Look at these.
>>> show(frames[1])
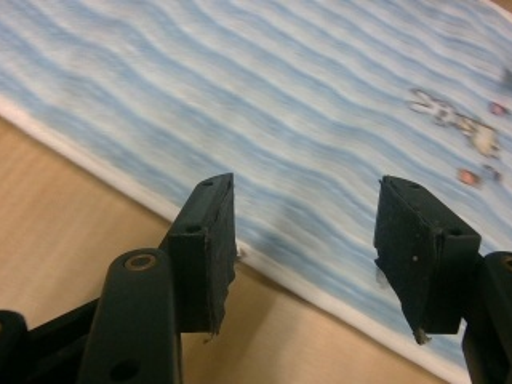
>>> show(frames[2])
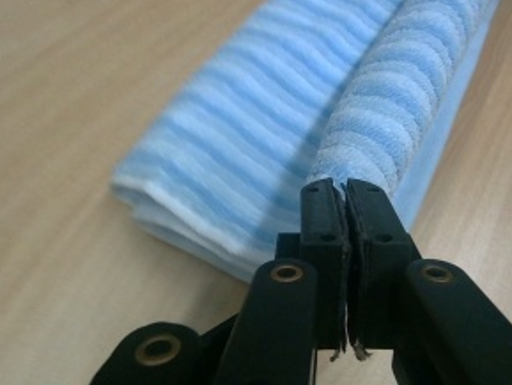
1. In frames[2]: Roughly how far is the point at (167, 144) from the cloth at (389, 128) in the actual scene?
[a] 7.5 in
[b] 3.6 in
b
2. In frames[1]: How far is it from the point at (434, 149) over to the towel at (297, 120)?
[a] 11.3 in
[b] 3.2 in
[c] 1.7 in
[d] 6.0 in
b
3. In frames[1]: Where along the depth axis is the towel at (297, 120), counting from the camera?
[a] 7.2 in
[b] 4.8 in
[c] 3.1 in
a
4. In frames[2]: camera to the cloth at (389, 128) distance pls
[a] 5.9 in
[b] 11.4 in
a
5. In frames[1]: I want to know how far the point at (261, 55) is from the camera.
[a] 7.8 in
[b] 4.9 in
a
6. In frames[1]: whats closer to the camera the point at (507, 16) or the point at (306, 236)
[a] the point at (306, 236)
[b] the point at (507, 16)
a
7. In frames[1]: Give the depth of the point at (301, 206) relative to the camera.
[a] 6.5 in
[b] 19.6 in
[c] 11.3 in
a
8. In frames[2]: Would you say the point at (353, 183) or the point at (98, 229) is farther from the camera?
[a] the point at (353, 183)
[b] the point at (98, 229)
b
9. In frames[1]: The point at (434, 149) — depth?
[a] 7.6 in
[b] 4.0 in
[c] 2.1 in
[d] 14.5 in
a
